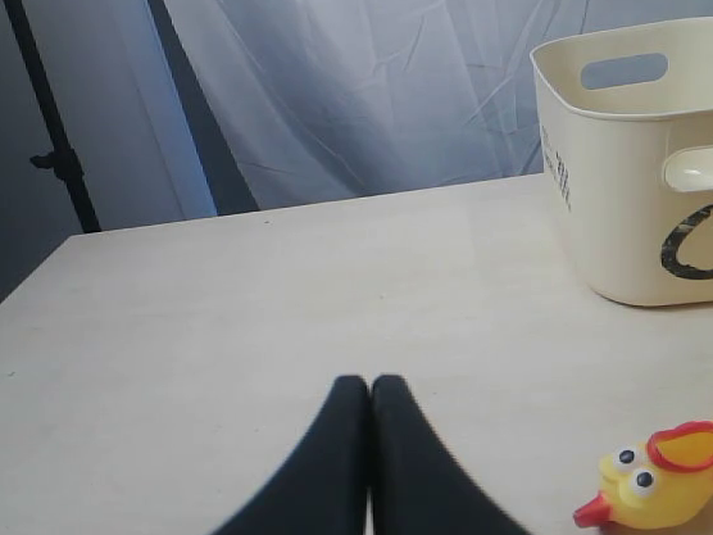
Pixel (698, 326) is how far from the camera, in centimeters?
Its depth is about 41.8 centimeters.
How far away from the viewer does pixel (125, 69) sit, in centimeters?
Maybe 102.9 centimeters.
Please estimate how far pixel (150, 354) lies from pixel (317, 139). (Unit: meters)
It comes to 0.496 meters.
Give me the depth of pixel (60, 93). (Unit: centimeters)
Roughly 104.8 centimeters.
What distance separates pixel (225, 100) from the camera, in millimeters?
943 millimeters, roughly.
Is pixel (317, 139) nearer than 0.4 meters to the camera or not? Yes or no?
No.
